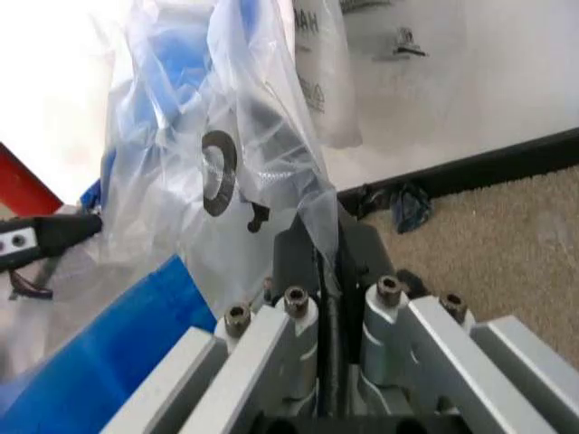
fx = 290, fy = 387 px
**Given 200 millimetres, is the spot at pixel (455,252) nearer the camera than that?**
no

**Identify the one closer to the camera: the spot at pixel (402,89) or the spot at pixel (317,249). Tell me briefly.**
The spot at pixel (317,249) is closest.

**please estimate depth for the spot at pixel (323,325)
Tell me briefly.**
It's roughly 101 millimetres from the lens.

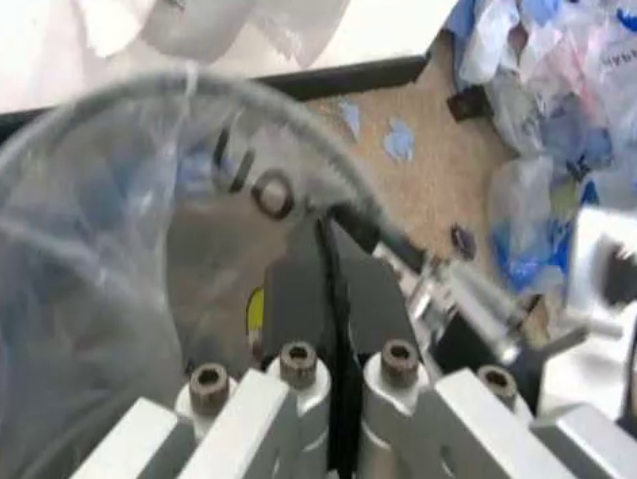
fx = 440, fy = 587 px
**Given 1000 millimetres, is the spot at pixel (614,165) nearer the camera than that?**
yes

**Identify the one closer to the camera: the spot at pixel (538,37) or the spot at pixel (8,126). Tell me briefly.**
The spot at pixel (8,126) is closest.

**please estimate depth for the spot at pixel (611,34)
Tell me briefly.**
It's roughly 829 millimetres from the lens.

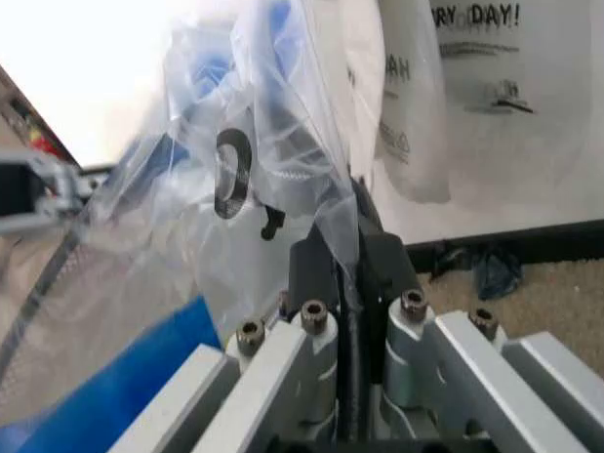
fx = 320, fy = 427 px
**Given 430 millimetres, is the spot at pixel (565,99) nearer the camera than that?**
yes

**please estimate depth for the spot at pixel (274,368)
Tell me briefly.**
It's roughly 71 millimetres from the lens.

